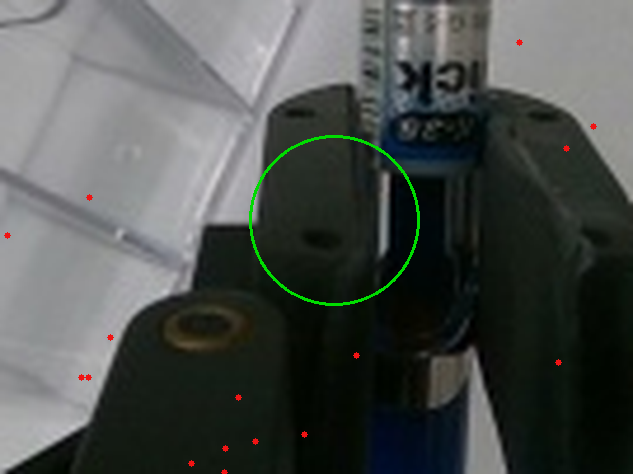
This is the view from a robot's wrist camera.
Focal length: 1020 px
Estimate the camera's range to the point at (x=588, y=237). 8.2 cm.
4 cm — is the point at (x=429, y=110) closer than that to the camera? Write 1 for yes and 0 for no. 0
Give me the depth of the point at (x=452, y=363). 10.5 cm.
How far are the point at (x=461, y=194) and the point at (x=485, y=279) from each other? 0.9 cm.
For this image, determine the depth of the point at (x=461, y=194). 10.2 cm.
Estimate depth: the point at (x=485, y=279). 10.0 cm.
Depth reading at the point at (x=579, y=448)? 8.4 cm.
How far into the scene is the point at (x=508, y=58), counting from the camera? 23.9 cm.
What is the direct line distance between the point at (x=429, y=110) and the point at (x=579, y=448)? 3.5 cm.
